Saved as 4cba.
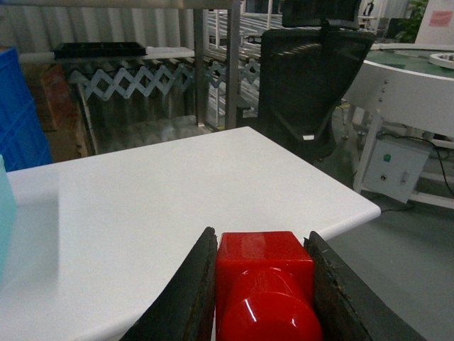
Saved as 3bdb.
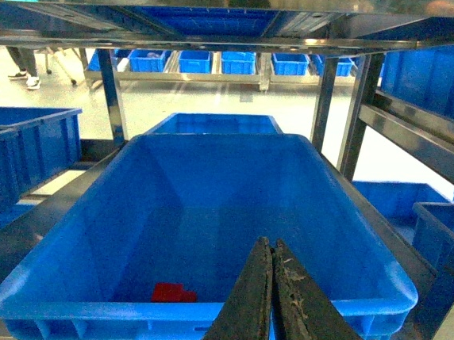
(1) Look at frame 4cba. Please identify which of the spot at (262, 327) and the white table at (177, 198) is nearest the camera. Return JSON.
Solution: {"value": "spot at (262, 327)"}
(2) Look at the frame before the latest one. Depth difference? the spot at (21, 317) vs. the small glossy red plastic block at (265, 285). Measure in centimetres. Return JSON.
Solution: {"value_cm": 27.5}
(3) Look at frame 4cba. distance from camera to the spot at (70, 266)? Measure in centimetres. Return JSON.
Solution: {"value_cm": 41.7}
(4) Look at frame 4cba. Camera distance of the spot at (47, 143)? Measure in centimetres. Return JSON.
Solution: {"value_cm": 102.6}
